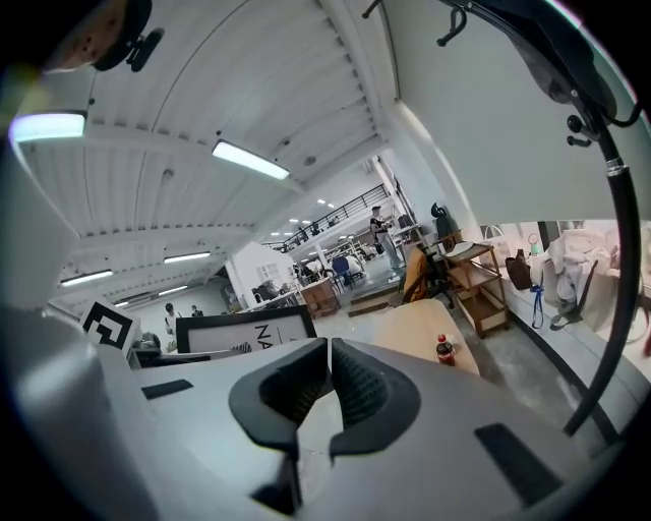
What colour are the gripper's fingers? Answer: The gripper's fingers are black.
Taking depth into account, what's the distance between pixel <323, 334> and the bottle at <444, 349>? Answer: 7.4 feet
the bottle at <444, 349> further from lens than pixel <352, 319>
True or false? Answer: false
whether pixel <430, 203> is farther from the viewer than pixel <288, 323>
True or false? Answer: true
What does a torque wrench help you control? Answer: how tightly a bolt is turned
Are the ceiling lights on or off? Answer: switched on
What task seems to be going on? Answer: The gripper is held over a pale surface in a workshop-like room, but it isn't clear what task is being done.
